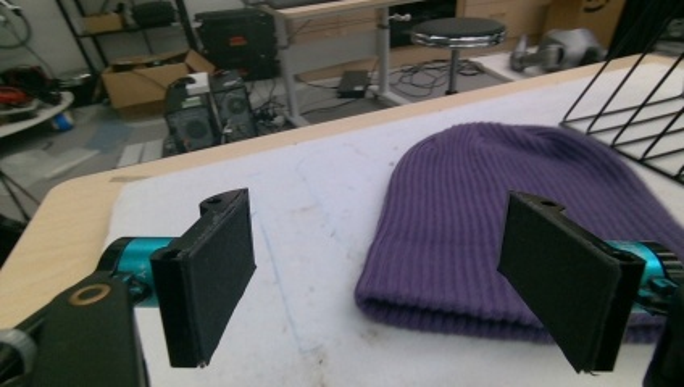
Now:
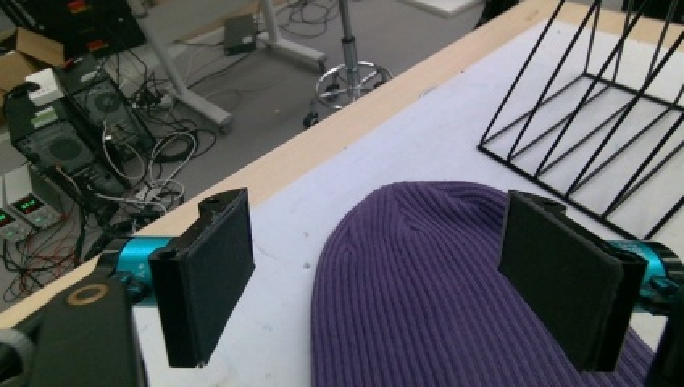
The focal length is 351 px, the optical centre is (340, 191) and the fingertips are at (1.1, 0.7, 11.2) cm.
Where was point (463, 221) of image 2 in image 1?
[537, 152]
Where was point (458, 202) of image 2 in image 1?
[536, 138]
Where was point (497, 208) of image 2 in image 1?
[570, 144]
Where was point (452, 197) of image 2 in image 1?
[530, 134]
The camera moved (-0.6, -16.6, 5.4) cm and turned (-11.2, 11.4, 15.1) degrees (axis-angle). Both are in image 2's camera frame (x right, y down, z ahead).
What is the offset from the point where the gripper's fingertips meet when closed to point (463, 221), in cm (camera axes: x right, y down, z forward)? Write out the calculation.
In image 1: (537, 152)
Lens distortion: small
With the camera's turn undone = (537, 152) rotated by (11.2, -11.4, -15.1) degrees = (437, 46)
Shift in y = 46 - 221 = -175 px
Pixels from centre = 46 - 191 = -145 px
Depth = (focal length * move down - pixels from centre * move ahead) / shift = (351 * (-16.6) - (-145) * 5.4) / (-175) = (-5826.6 - (-783)) / (-175) = -5043.6 / (-175) = 28.8 cm
Right of the camera = (x - centre x) * depth / focal length = (463 - 340) * 28.8 / 351 = 10.1 cm
Down from the camera = (y - centre y) * depth / focal length = (221 - 191) * 28.8 / 351 = 2.5 cm
From the fingertips = (right, down, depth) - fingertips = (10.1, 2.5, 28.8) - (1.1, 0.7, 11.2) = (9.0, 1.8, 17.6) cm
Between the fingers? no
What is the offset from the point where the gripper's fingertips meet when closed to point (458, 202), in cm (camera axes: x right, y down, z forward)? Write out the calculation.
In image 1: (536, 138)
Lens distortion: small
With the camera's turn undone = (536, 138) rotated by (11.2, -11.4, -15.1) degrees = (434, 32)
Shift in y = 32 - 202 = -170 px
Pixels from centre = 32 - 191 = -159 px
Depth = (focal length * move down - pixels from centre * move ahead) / shift = (351 * (-16.6) - (-159) * 5.4) / (-170) = (-5826.6 - (-858.6)) / (-170) = -4968 / (-170) = 29.2 cm
Right of the camera = (x - centre x) * depth / focal length = (458 - 340) * 29.2 / 351 = 9.8 cm
Down from the camera = (y - centre y) * depth / focal length = (202 - 191) * 29.2 / 351 = 0.9 cm
From the fingertips = (right, down, depth) - fingertips = (9.8, 0.9, 29.2) - (1.1, 0.7, 11.2) = (8.7, 0.2, 18.0) cm
Between the fingers? no
